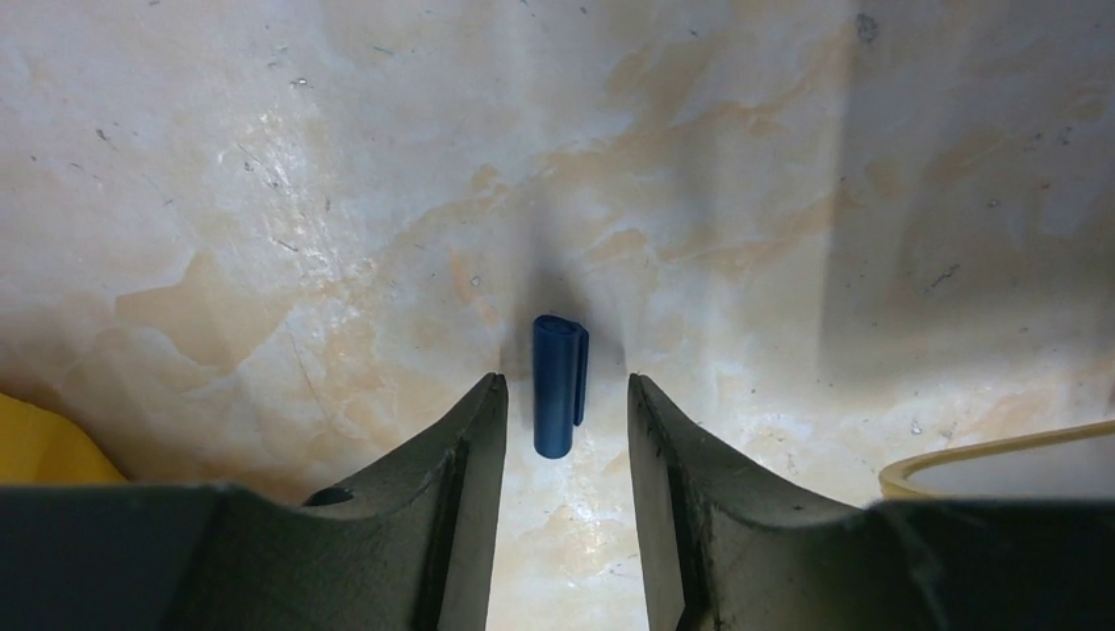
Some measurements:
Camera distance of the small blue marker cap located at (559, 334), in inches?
5.6 inches.
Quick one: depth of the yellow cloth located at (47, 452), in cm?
14.3 centimetres.
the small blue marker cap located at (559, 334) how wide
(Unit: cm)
1.4 centimetres.
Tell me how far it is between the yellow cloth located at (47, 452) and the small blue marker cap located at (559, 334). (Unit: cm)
13.4 centimetres.
